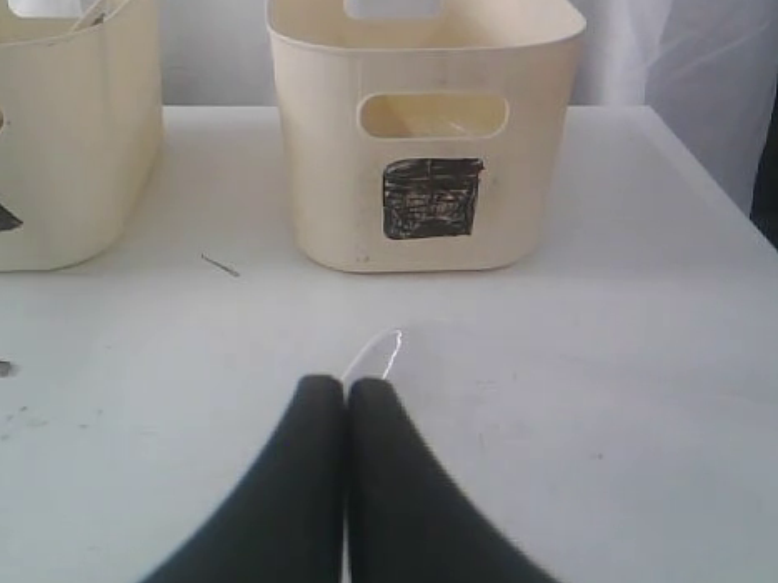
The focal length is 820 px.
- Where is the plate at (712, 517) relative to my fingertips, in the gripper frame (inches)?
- Right: 5.9in, then down: 6.1in, then forward: 6.4in.
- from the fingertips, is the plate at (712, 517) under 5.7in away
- No.
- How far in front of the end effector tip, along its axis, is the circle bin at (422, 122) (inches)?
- 14.7in.
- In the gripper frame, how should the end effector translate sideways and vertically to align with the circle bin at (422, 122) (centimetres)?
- Right: 5.3cm, then down: 4.7cm.
